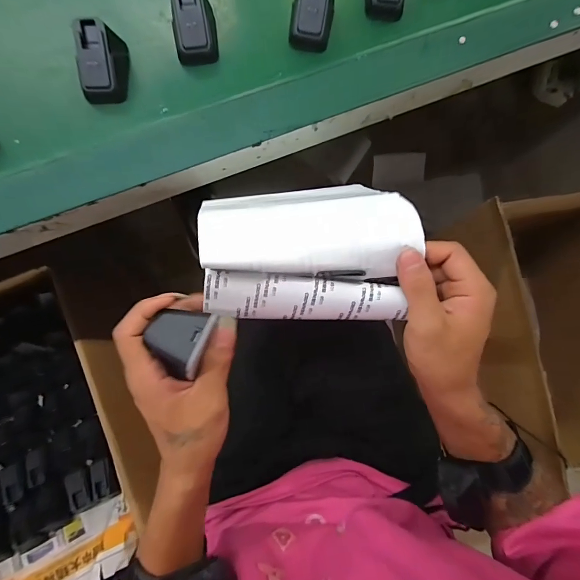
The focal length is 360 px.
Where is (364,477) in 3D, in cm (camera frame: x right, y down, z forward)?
(8.5, 21.4, 40.9)

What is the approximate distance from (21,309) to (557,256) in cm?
117.3

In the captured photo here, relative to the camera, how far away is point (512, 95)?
3.736 feet

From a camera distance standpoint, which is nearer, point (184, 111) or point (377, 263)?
point (377, 263)

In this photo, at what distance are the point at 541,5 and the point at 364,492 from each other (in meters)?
0.570

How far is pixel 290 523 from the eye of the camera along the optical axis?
0.367 m

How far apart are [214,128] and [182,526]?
0.375 meters

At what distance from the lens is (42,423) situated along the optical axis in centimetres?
62.5

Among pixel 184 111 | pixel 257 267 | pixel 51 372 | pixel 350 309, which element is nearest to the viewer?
pixel 257 267

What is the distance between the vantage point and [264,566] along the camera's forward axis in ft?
0.971

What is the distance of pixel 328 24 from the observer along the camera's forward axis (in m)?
0.382

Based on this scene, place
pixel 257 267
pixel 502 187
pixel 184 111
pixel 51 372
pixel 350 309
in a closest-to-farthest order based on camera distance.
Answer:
pixel 257 267, pixel 350 309, pixel 184 111, pixel 51 372, pixel 502 187

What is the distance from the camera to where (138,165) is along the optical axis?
0.376 metres

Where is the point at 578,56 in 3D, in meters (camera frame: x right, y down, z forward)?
(0.866, -0.699, 1.074)

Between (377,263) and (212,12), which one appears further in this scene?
(212,12)

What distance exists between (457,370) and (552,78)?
1.396 meters

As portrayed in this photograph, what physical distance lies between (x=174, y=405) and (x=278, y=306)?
10.4 centimetres

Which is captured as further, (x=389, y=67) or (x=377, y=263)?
(x=389, y=67)

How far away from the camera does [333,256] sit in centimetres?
26.5

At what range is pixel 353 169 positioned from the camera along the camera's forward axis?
3.680 ft

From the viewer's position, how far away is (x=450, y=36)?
0.393 meters

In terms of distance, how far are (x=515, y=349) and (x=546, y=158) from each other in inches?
38.07

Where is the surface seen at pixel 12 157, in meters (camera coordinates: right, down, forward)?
(-0.276, -0.132, 0.356)
